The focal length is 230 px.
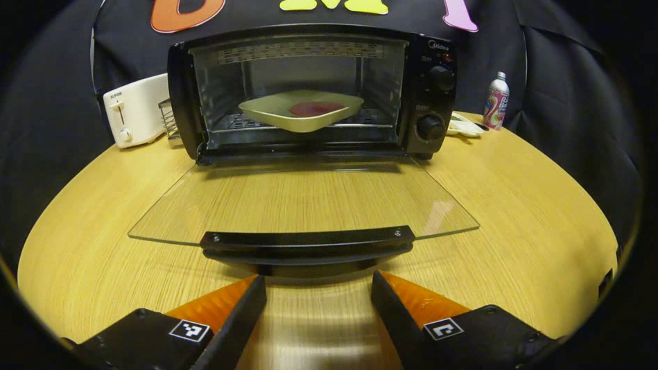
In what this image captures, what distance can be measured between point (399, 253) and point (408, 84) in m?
0.196

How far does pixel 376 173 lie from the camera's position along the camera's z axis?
0.848ft

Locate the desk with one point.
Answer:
[523, 208]

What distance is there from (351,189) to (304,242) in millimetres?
119

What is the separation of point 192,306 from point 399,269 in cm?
14.0

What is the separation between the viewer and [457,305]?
3.29 inches

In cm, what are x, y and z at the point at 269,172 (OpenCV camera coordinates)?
(-7.1, -1.7, 25.8)

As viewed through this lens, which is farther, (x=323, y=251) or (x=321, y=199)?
(x=321, y=199)

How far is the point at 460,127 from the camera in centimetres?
37.8

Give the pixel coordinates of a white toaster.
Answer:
(135, 110)

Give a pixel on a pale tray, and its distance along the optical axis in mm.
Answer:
(302, 110), 282 mm

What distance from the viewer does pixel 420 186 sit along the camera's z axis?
0.239 m

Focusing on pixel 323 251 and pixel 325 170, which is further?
pixel 325 170

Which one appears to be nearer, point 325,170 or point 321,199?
point 321,199

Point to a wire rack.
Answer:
[170, 118]

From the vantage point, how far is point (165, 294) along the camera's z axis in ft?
0.374

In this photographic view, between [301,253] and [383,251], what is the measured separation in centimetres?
5.0

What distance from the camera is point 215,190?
226 millimetres

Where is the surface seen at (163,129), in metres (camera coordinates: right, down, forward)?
(-0.366, -0.141, 0.376)

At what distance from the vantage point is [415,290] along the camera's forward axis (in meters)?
0.107

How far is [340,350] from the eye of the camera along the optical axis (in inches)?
3.84
